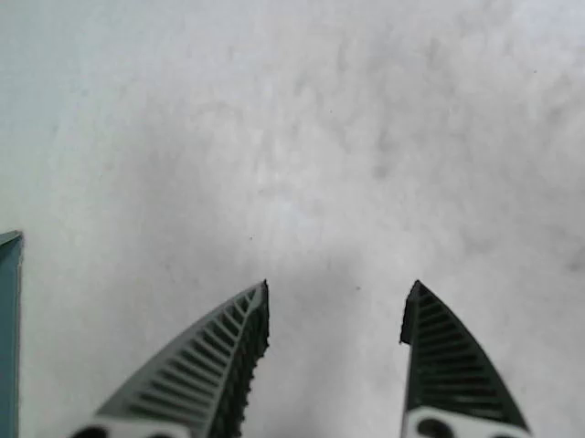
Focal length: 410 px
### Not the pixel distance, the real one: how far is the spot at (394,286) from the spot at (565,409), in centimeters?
About 6.2 cm, straight-line.

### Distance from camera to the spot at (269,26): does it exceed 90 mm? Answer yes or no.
yes

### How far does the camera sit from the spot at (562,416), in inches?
It's about 4.9 in away.

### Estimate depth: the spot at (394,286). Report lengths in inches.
Maybe 5.6 in.

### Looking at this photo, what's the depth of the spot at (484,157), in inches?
5.6 in from the camera.

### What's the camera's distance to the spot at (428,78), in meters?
I'd estimate 0.150 m.

